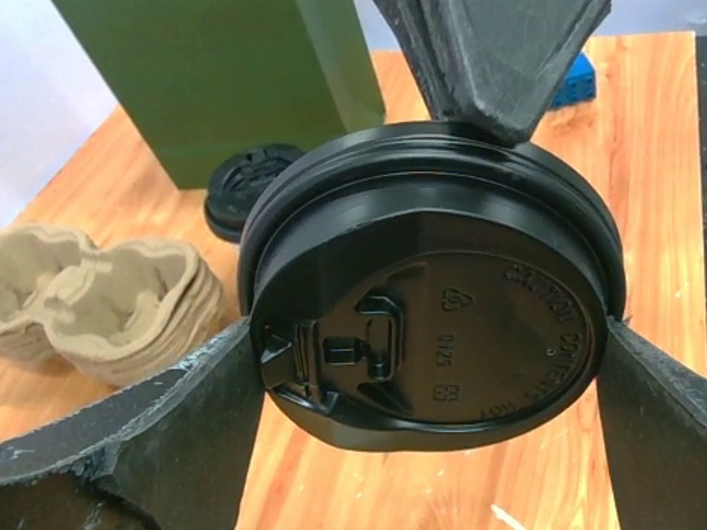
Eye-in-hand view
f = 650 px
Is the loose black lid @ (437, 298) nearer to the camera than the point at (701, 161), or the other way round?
loose black lid @ (437, 298)
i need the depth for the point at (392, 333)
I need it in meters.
0.134
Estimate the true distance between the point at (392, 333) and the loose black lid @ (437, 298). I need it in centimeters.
1.2
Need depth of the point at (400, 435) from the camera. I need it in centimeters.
15.3
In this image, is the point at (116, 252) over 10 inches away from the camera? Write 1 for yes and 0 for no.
1
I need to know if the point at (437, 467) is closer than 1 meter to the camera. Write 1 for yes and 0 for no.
1
